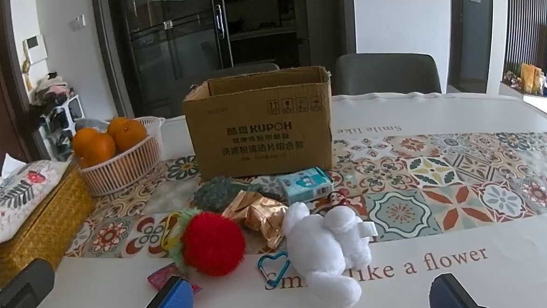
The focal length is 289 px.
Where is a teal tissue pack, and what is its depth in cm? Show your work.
Position in the image: (306, 182)
Endpoints: (284, 191), (330, 180)
Span in the image = √((330 - 284)² + (191 - 180)²) = 47 px
True span ≈ 7.0 cm
Distance = focal length × true span / span in the image = 289 × 7.0 / 47 = 43.0 cm
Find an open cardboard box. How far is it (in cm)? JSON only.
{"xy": [259, 126], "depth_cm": 43.5}
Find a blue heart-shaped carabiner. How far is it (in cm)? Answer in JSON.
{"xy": [273, 262], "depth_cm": 33.8}
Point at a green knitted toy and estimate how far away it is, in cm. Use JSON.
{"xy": [212, 193], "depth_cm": 41.7}
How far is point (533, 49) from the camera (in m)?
2.049
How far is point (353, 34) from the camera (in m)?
1.423
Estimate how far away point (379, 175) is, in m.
0.467
